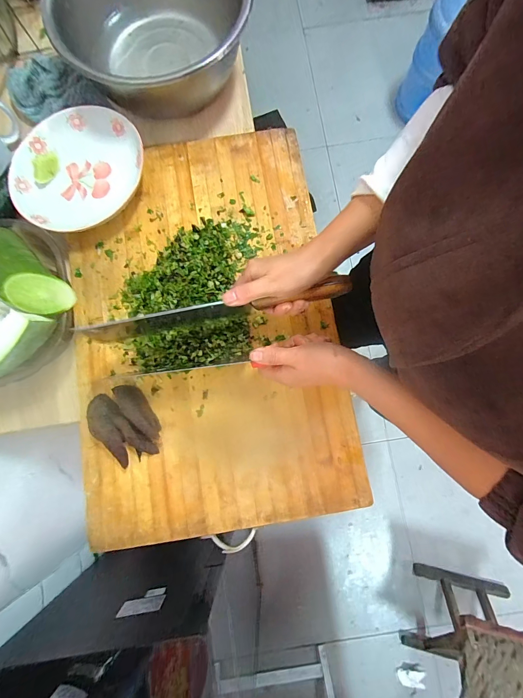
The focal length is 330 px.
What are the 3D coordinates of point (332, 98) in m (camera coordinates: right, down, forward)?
(0.293, -1.024, 1.346)

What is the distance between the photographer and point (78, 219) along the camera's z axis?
481 millimetres

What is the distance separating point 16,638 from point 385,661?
104.6 centimetres

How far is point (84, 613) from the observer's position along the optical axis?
1.723 feet

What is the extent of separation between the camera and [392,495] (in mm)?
1086

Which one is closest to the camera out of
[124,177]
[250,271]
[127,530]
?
[250,271]

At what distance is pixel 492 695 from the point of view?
774 millimetres

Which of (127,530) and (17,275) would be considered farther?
(127,530)

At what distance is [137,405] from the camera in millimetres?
413

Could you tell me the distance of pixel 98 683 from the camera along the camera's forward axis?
41.8cm

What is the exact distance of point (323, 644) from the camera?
1.023 metres

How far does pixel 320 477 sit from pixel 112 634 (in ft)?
1.238

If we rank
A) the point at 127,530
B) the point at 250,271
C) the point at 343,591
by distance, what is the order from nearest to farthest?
the point at 250,271, the point at 127,530, the point at 343,591

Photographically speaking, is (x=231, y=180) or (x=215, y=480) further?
(x=231, y=180)

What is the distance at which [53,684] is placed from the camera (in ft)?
1.344

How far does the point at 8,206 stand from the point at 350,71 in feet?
4.934

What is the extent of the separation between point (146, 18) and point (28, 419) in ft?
2.142

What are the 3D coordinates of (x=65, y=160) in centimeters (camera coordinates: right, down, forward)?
(-29.7, -28.6, 49.9)

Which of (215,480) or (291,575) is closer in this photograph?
(215,480)

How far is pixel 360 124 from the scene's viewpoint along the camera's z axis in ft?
4.330

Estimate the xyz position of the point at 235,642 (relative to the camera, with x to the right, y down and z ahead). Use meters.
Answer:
(-0.082, 0.922, 1.032)

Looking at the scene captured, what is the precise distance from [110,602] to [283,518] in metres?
0.372

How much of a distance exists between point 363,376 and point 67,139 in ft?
1.800
